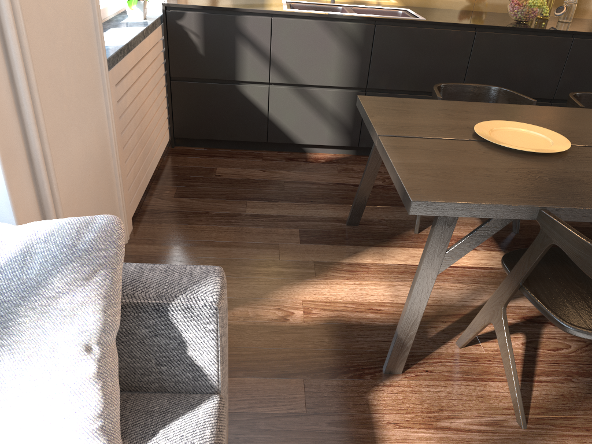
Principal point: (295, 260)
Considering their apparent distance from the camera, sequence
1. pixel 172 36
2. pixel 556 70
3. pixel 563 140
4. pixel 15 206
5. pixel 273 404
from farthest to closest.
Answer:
pixel 556 70 → pixel 172 36 → pixel 563 140 → pixel 273 404 → pixel 15 206

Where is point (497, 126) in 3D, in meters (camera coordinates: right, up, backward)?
(0.81, 0.54, -2.07)

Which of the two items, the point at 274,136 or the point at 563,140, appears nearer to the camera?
the point at 563,140

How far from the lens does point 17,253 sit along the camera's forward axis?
2.95 feet

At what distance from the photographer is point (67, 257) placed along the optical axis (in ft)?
2.94

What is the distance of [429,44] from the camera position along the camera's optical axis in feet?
10.4

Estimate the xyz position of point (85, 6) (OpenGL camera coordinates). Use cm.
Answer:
(-74, 90, -180)

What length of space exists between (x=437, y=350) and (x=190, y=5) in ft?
7.93

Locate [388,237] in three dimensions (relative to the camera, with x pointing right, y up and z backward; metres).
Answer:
(0.48, 0.12, -2.64)

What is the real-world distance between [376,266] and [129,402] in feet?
4.98

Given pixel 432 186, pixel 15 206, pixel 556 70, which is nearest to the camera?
pixel 15 206

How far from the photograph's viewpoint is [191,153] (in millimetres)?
3414

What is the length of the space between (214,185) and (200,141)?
24.8 inches

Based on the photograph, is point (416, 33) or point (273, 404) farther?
point (416, 33)

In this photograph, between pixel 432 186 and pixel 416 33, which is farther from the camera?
pixel 416 33

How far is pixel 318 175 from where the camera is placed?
325 centimetres

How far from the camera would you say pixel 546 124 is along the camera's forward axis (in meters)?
2.18

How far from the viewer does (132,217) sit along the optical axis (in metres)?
2.63

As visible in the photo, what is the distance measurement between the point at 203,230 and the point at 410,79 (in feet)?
5.67

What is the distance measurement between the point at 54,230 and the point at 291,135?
8.83 ft

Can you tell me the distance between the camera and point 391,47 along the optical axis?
318cm

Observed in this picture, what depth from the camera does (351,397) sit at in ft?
5.63

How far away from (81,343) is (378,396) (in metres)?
1.09
